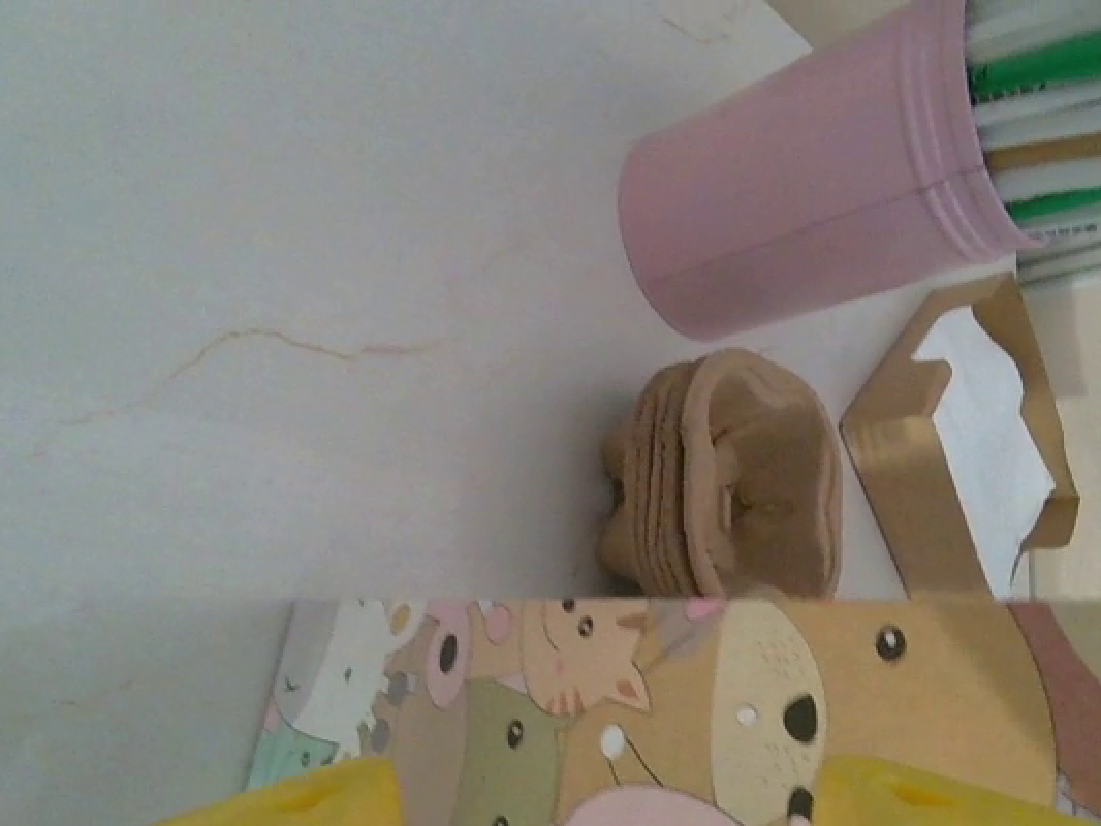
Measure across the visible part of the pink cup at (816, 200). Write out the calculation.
Actual span ≈ 9.6 cm
Edges: (779, 72), (845, 300)
Apparent span = √((845 − 779)² + (300 − 72)²) = 237 px
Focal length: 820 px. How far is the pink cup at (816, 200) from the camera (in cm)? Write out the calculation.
Depth = focal length × actual span / apparent span = 820 × 9.6 / 237 = 33.2 cm
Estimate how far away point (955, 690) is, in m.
0.12
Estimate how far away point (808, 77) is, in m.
0.31
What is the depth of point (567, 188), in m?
0.35
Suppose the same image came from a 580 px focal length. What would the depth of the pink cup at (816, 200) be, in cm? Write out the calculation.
Depth = focal length × actual span / apparent span = 580 × 9.6 / 237 = 23.5 cm
